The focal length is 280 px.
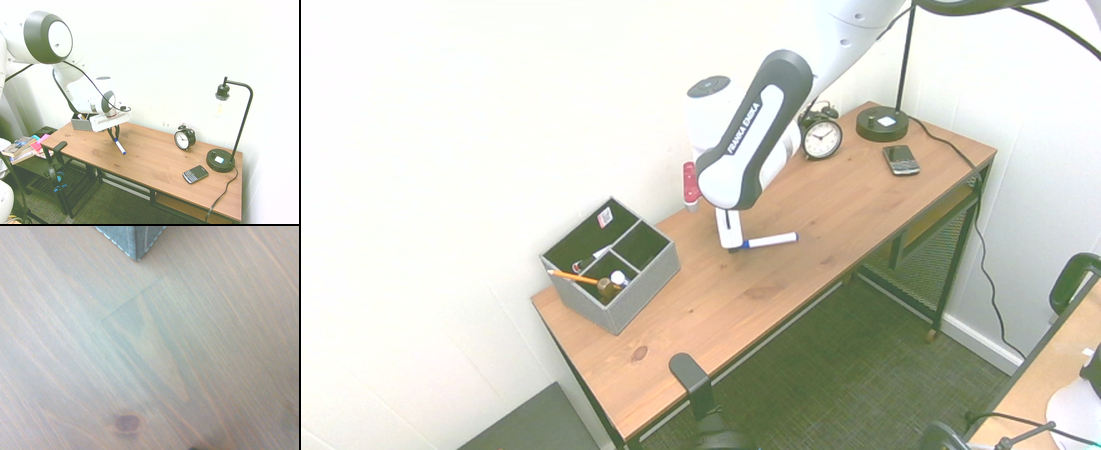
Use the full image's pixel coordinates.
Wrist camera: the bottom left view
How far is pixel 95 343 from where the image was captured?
144 mm

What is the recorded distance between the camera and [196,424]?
0.480ft

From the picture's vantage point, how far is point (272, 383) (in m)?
0.147

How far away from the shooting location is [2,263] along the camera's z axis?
14.3 centimetres

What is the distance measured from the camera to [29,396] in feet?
0.470

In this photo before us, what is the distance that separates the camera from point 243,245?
14.7 centimetres

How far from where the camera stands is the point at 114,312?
0.474ft

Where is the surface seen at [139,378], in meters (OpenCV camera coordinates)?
(-0.005, 0.022, 0.145)

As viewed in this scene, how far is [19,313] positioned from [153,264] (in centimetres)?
7.1

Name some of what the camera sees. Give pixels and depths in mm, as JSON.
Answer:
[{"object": "holder", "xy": [133, 240], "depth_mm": 119}]

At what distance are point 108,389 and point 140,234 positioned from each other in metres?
0.076

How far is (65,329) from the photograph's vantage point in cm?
14.4

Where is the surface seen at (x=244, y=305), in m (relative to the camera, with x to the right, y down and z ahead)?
(0.048, -0.016, 0.147)

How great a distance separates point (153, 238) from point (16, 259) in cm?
6.9

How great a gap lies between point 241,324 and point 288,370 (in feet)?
0.111
